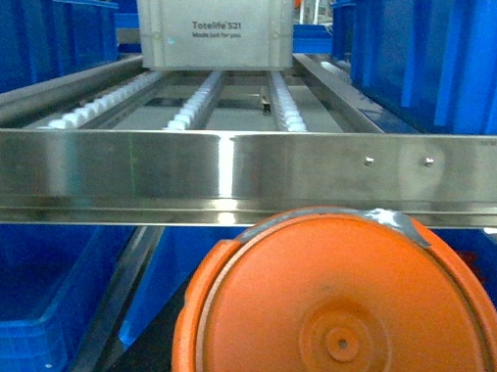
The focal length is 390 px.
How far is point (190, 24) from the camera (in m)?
0.945
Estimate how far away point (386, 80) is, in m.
0.568
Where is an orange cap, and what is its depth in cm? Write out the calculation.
Position in the image: (342, 317)
Opposite edges: (182, 309), (494, 309)
Apparent size = 494 - 182 = 312 px
Real size ≈ 5.1 cm
Distance = focal length · real size / apparent size = 390 · 5.1 / 312 = 6.4 cm
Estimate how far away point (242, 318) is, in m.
0.064
